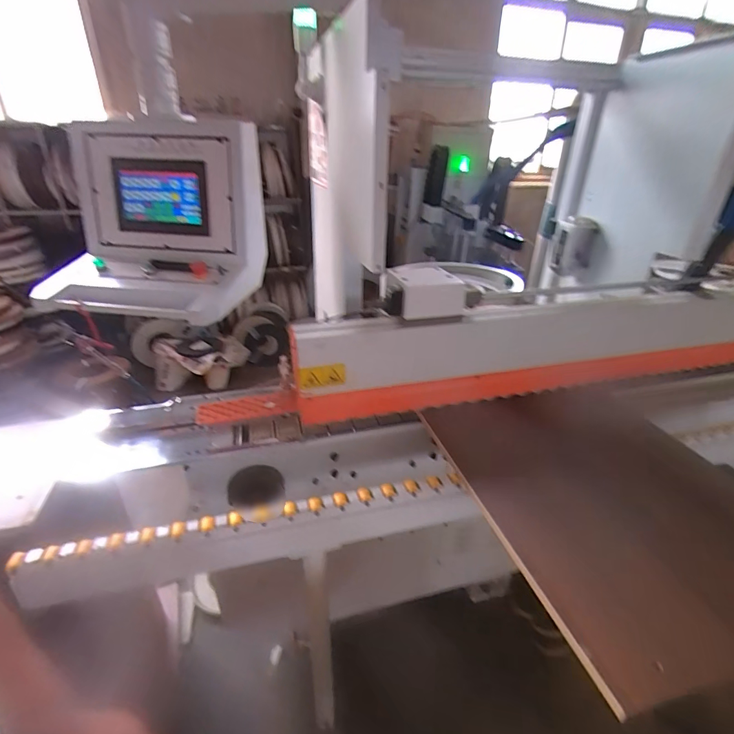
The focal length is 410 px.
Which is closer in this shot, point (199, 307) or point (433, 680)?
point (199, 307)

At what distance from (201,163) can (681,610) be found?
1348 millimetres

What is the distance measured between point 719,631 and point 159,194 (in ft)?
4.757

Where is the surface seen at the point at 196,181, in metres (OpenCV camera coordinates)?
(-0.452, -0.494, 1.085)

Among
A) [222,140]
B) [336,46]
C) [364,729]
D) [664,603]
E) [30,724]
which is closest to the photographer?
[30,724]

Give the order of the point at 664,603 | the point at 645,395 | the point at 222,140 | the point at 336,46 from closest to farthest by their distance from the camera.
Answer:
1. the point at 664,603
2. the point at 336,46
3. the point at 222,140
4. the point at 645,395

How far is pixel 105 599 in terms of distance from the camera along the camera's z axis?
4.673ft

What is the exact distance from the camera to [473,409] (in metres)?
1.081

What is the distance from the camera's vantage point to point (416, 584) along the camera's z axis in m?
1.370

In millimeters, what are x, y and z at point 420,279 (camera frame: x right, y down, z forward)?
(126, -207, 967)

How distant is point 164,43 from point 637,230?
1512 mm

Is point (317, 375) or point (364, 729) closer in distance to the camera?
point (317, 375)

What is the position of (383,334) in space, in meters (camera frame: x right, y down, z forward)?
(0.037, -0.073, 0.913)

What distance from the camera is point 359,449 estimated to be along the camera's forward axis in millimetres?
1038

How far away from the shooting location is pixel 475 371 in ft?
3.485

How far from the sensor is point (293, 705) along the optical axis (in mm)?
1257

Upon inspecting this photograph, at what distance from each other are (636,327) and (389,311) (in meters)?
0.756

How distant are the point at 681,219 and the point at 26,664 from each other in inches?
71.97

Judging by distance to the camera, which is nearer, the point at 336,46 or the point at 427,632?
the point at 336,46

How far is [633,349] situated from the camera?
122.7cm

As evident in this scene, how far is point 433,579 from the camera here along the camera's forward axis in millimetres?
1382

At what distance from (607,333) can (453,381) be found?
0.510 m

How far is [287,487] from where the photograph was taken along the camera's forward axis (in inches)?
40.49
